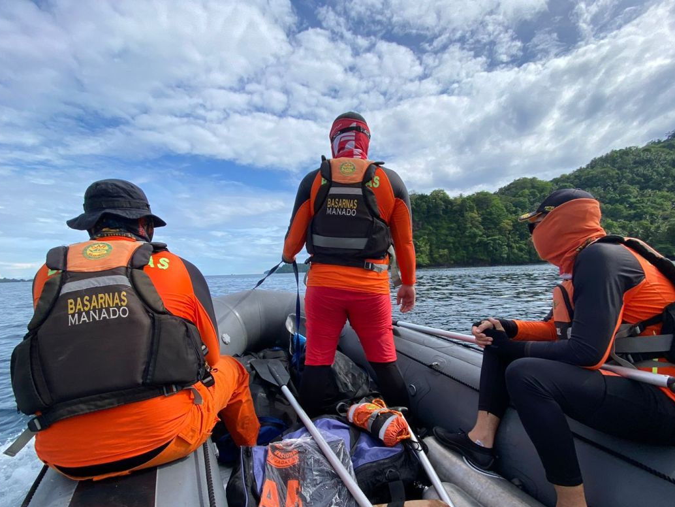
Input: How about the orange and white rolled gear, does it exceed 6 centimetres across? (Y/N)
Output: Y.
